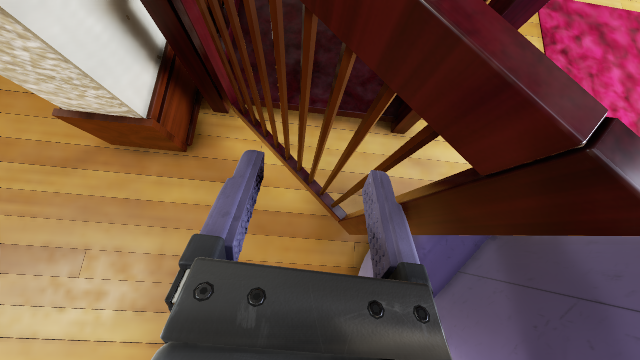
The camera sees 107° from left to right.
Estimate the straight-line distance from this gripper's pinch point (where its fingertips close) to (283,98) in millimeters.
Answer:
174

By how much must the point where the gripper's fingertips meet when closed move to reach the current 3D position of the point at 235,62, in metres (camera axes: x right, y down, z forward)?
(-0.112, -0.154, 0.194)

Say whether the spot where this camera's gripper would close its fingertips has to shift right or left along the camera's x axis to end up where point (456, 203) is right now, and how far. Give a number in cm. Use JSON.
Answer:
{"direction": "right", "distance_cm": 8.7}

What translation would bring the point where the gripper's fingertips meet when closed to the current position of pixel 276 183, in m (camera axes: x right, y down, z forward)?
(-0.105, 0.013, 0.463)

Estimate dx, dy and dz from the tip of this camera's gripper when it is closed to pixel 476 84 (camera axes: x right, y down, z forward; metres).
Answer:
(0.060, -0.031, -0.041)

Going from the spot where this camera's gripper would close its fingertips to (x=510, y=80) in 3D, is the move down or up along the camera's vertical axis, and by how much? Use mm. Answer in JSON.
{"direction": "up", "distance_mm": 29}

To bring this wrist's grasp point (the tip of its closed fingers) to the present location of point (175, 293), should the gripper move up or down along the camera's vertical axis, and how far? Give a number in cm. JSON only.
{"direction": "down", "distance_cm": 3.5}

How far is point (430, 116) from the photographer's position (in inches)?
4.61

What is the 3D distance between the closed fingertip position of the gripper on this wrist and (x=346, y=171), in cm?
49.4

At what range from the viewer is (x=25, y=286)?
1.616ft

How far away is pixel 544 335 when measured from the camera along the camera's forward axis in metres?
0.219

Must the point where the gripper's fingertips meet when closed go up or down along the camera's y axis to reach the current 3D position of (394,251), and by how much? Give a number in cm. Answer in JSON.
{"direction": "down", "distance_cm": 3.2}

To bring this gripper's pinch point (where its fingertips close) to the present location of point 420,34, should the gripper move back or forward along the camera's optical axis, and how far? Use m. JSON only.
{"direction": "back", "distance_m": 0.038}

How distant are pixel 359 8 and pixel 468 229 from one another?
0.479 feet

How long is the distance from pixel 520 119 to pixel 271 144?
0.456 meters

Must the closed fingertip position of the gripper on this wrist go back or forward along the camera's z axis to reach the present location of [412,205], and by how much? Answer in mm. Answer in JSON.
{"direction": "forward", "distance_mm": 67}

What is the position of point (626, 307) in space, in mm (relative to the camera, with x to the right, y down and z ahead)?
(246, 102, 193)

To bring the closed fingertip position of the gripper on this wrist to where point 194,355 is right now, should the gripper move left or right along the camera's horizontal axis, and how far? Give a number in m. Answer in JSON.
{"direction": "left", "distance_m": 0.024}

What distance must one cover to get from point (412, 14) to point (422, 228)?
17.2 centimetres

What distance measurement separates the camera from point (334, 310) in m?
0.062
